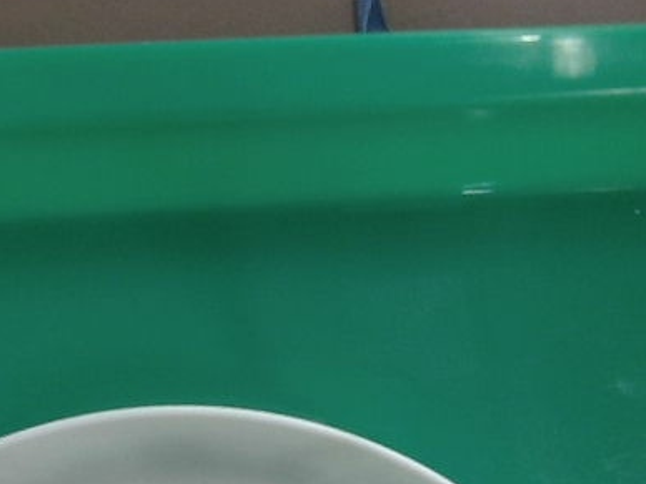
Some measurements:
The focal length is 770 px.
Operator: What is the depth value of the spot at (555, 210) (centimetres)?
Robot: It's about 17.4 centimetres away.
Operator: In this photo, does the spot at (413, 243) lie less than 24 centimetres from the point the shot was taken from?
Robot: yes
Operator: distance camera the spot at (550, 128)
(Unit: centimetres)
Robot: The camera is 16.0 centimetres from the spot at (550, 128).
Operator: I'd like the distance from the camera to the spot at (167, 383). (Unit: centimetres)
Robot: 15.7 centimetres.
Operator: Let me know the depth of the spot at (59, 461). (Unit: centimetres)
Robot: It's about 13.8 centimetres away.
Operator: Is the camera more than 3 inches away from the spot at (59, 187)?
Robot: yes
